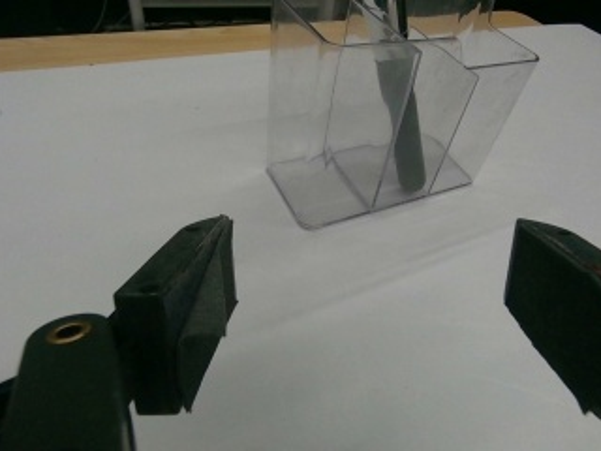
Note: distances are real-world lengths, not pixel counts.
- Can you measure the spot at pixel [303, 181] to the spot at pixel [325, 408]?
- 0.10 m
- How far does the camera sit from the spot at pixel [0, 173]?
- 0.23 m
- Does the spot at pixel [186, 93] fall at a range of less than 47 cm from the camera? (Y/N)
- Y
